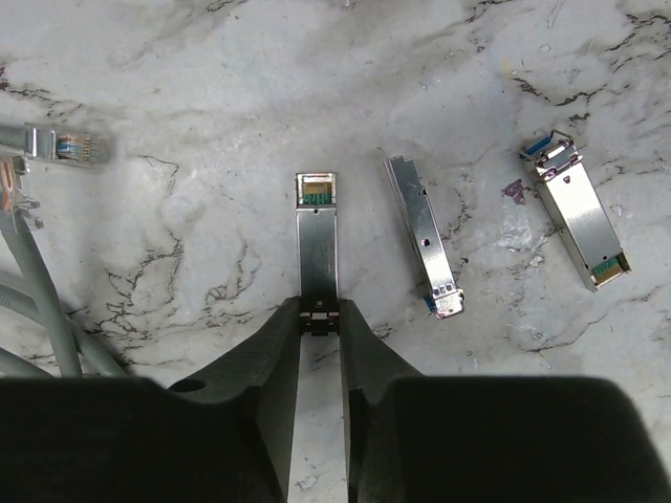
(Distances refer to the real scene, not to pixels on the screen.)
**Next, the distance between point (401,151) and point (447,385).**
11.7 centimeters.

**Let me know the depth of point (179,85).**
13.5 centimeters.

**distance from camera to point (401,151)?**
14.1 centimeters.

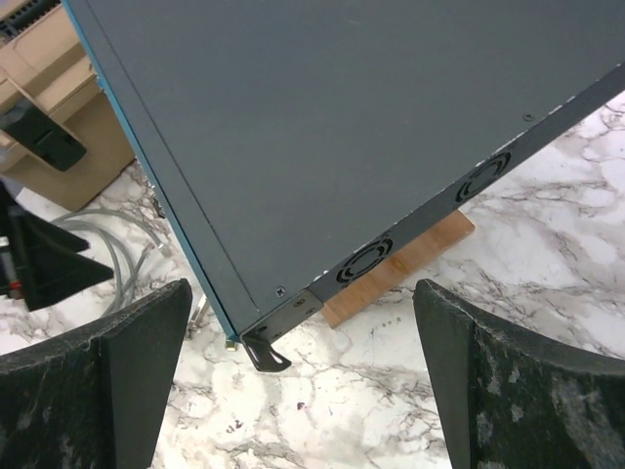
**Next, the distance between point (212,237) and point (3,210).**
27.1 centimeters.

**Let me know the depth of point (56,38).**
50.6 centimeters.

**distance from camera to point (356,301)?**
47.4 centimeters.

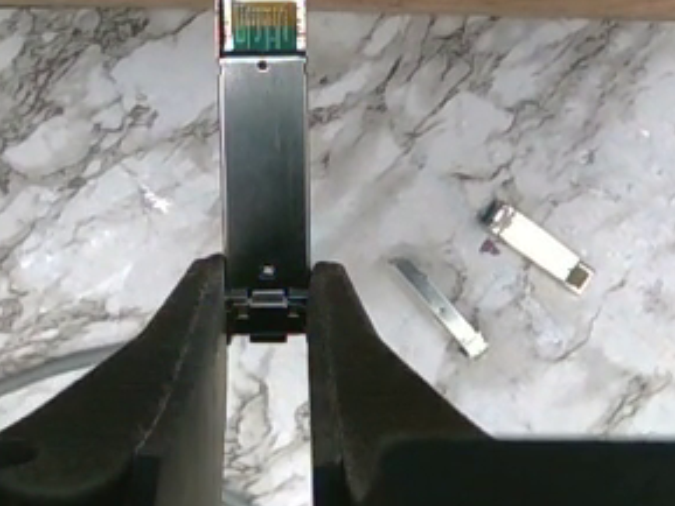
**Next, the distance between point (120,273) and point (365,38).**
15.5 centimeters.

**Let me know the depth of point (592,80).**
42.9 centimeters.

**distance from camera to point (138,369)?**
9.9 centimeters.

